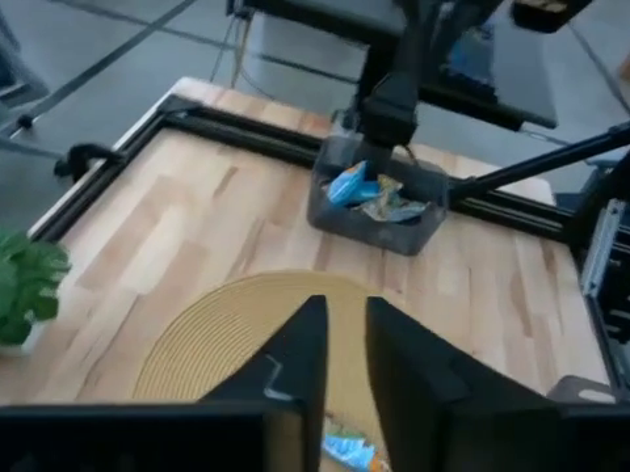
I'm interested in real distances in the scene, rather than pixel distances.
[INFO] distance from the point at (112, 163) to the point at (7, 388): 13.2 inches.
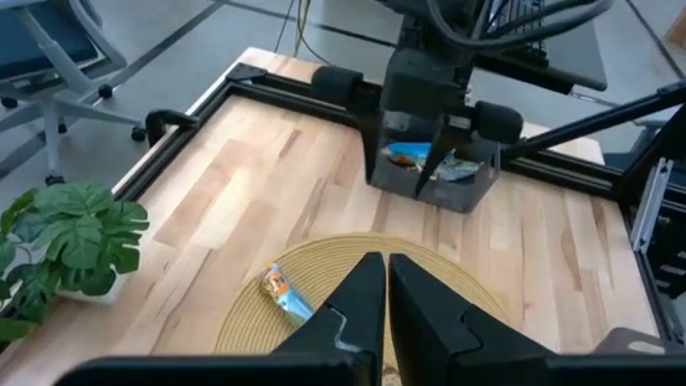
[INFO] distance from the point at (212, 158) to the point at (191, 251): 6.8 inches.
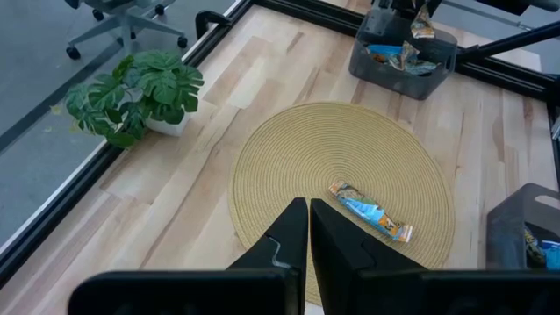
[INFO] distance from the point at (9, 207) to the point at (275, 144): 54.2 inches.
